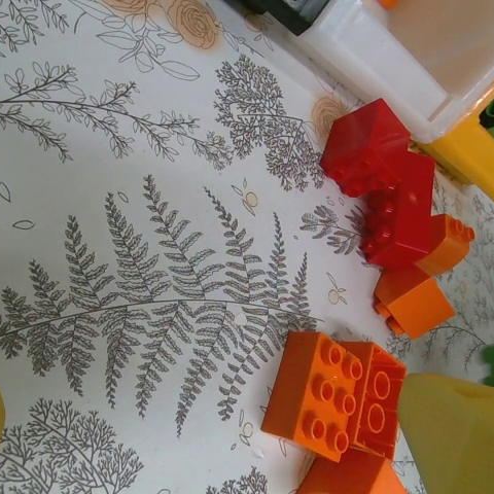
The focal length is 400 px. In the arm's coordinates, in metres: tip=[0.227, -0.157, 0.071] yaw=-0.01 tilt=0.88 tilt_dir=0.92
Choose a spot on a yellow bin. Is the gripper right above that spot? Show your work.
Yellow bin: at (478, 165)
Going straight down, the gripper lands at: (102, 376)
Error right in the image ≈ 0.255 m
Error up in the image ≈ 0.127 m
Image right, in the arm's axes = (cos(yaw), sin(yaw)) = (cos(-0.01), sin(-0.01)) = (1.000, -0.010)
Image up, in the arm's axes = (-sin(yaw), cos(yaw)) = (0.010, 1.000)
Move = error right × image right + error up × image up = 0.255 × (1.000, -0.010) + 0.127 × (0.010, 1.000) = (0.256, 0.124) m
New position = tip + move = (0.227, -0.157) + (0.256, 0.124) = (0.483, -0.033) m
Length of the move = √(0.256² + 0.124²) = 0.284 m
Lined up (within 0.02 m)? 0.284 ≥ 0.02, so no
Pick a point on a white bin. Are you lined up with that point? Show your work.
White bin: at (395, 62)
Going straight down, the gripper lands at: (102, 376)
Error right in the image ≈ 0.144 m
Error up in the image ≈ 0.157 m
Image right, in the arm's axes = (cos(yaw), sin(yaw)) = (cos(-0.01), sin(-0.01)) = (1.000, -0.010)
Image up, in the arm's axes = (-sin(yaw), cos(yaw)) = (0.010, 1.000)
Move = error right × image right + error up × image up = 0.144 × (1.000, -0.010) + 0.157 × (0.010, 1.000) = (0.146, 0.156) m
New position = tip + move = (0.227, -0.157) + (0.146, 0.156) = (0.373, -0.001) m
Length of the move = √(0.146² + 0.156²) = 0.214 m
Lined up (within 0.02 m)? 0.214 ≥ 0.02, so no
